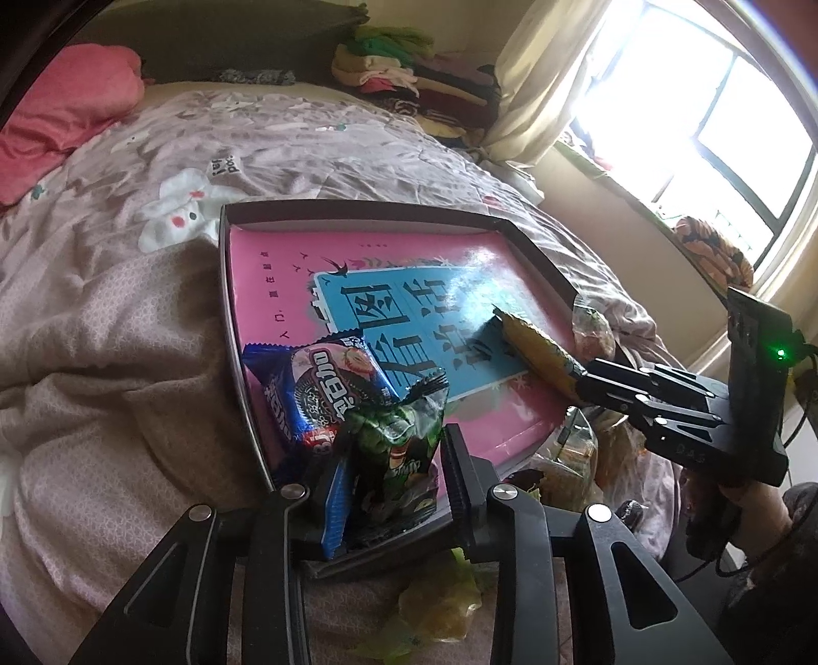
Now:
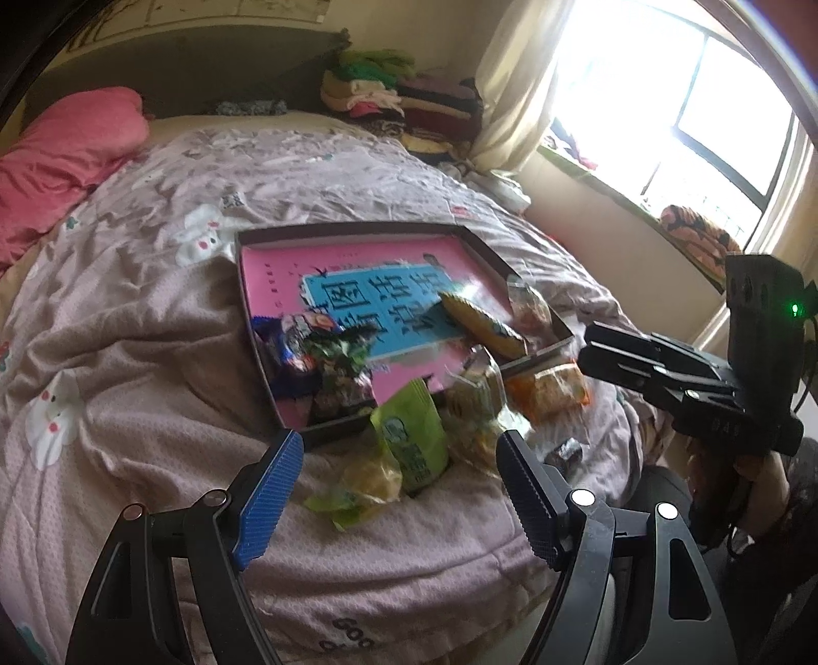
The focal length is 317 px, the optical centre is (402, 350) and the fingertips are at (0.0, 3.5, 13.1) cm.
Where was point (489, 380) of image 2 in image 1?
[589, 460]
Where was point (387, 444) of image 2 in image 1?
[470, 575]
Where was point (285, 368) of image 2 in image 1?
[299, 447]
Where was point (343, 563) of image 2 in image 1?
out of view
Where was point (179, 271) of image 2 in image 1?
[136, 262]
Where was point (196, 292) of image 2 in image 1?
[157, 296]
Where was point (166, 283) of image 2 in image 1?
[114, 282]
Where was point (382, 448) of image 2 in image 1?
[464, 581]
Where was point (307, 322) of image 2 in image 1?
[332, 362]
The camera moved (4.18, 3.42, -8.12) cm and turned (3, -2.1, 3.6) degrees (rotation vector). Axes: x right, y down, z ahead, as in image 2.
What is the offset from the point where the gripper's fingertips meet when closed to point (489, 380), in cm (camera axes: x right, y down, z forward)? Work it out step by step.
Same point in image 1: (589, 460)
Lens distortion: too large to triangulate
Depth ≈ 20.2 cm
Right of the camera ≈ 5.7 cm
Down from the camera ≈ 2.0 cm
Offset = (right, down, depth) − fingertips = (5.7, 2.0, 20.2) − (0.0, 3.5, 13.1) = (5.7, -1.5, 7.1) cm
Between the fingers? no
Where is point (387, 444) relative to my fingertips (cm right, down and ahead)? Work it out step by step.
Same point in image 1: (470, 575)
Lens distortion: too large to triangulate
Depth ≈ 16.3 cm
Right of the camera ≈ -0.8 cm
Down from the camera ≈ 5.0 cm
Offset = (right, down, depth) − fingertips = (-0.8, 5.0, 16.3) − (0.0, 3.5, 13.1) = (-0.8, 1.5, 3.2) cm
Between the fingers? no
